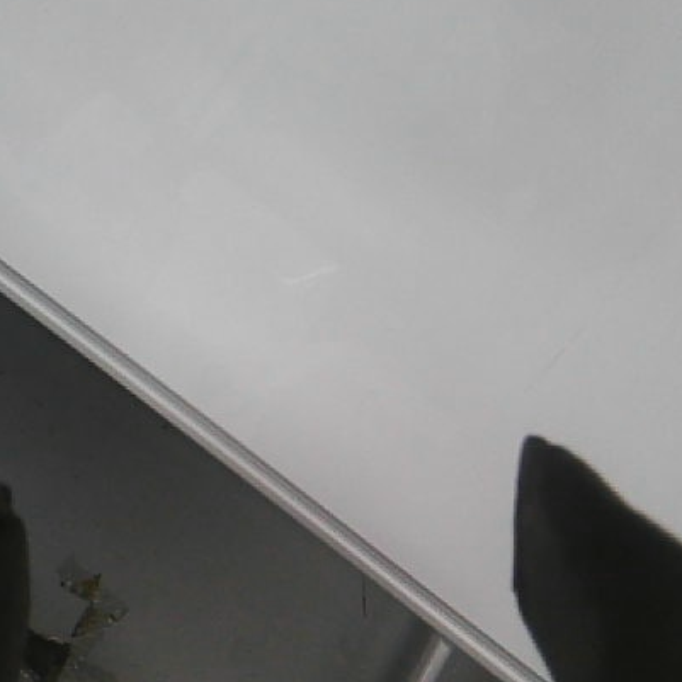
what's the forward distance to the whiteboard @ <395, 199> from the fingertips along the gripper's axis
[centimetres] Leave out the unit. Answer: 24.1
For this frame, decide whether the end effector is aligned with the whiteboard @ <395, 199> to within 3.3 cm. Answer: No
